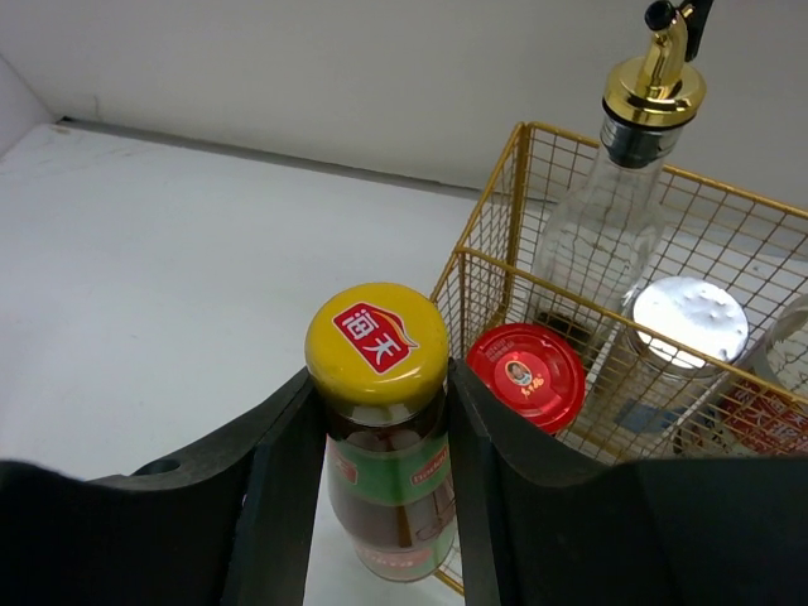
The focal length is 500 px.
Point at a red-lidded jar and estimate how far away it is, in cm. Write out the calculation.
Location: (523, 362)
Opposite edges: (485, 335), (581, 407)
Span in pixels = √((581 − 485)² + (407 − 335)²) = 120 px
Physical span ≈ 6.3 cm
Depth = focal length × physical span / span in pixels = 500 × 6.3 / 120 = 26.2 cm
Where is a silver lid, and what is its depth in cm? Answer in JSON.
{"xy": [688, 309], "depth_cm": 26.6}
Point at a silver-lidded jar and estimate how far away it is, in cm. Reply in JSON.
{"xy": [649, 385], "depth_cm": 27.8}
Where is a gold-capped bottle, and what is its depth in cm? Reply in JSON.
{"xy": [376, 341], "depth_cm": 11.1}
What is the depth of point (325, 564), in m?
0.388
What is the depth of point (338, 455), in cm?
13.4
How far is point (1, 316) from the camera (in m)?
0.561
